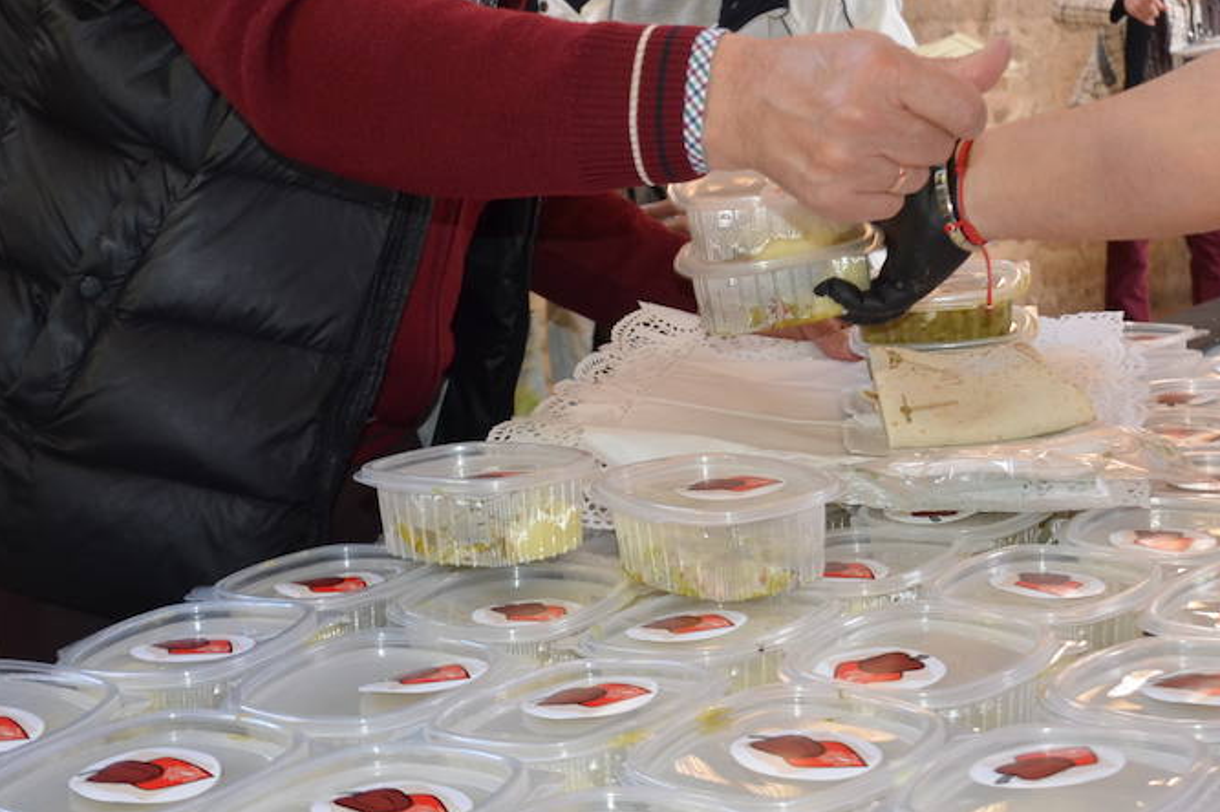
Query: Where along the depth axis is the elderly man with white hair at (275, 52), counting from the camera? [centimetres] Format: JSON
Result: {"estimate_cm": 151.5}
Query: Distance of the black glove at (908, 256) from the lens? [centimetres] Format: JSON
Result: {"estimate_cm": 165.8}
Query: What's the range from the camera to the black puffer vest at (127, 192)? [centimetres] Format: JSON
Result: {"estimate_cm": 156.4}
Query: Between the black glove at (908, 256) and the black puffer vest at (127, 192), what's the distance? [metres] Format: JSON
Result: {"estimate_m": 0.499}
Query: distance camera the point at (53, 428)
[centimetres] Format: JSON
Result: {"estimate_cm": 156.6}
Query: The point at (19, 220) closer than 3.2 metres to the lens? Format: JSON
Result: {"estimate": true}
